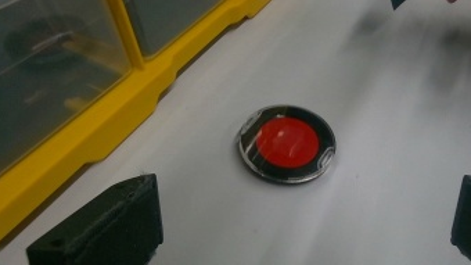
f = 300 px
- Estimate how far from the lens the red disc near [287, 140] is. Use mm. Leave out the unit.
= 191
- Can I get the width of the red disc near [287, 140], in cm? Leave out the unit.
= 3.9
